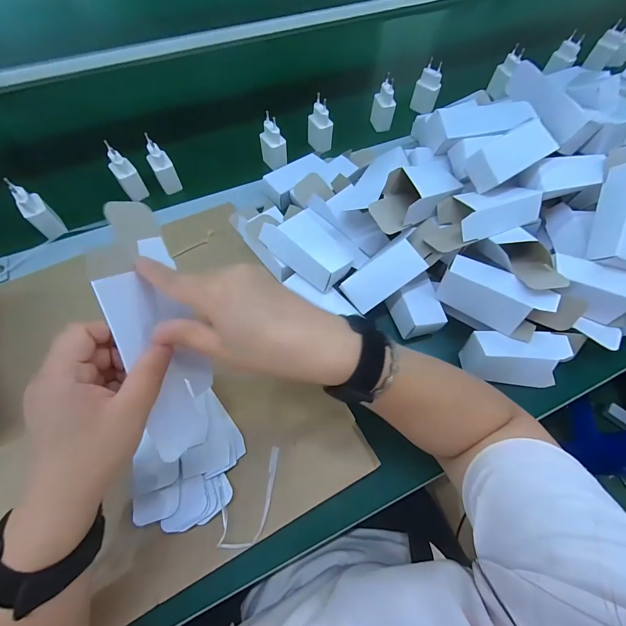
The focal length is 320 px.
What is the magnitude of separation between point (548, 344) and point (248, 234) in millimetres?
373

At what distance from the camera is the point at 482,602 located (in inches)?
6.40

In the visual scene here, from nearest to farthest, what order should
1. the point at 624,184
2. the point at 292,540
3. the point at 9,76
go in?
1. the point at 292,540
2. the point at 624,184
3. the point at 9,76

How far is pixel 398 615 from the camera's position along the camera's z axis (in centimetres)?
18.3

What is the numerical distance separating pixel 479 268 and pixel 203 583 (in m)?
0.395

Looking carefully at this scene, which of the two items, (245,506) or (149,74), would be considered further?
(149,74)

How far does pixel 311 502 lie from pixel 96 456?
0.639ft

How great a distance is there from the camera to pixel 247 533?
279 mm

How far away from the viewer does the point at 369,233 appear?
15.74 inches

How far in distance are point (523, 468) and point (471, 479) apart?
3.9 centimetres

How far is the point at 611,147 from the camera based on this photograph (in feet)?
1.323

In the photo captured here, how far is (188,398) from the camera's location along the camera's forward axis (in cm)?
24.6

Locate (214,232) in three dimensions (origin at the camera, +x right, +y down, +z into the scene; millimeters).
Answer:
(-136, -111, 438)

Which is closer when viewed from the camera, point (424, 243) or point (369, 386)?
point (369, 386)

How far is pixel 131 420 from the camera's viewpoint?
7.71 inches

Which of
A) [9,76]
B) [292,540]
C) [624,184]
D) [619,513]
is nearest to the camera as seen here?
[619,513]

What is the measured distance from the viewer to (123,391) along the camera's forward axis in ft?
0.638

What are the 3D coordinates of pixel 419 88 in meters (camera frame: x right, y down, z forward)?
(0.190, -0.401, 0.566)

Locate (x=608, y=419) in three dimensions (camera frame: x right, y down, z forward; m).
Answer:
(0.975, 0.352, 1.048)

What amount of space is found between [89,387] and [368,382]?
6.63 inches

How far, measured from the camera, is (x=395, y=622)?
18.1cm

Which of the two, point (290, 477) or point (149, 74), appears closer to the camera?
point (290, 477)

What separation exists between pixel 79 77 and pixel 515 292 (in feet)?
2.529
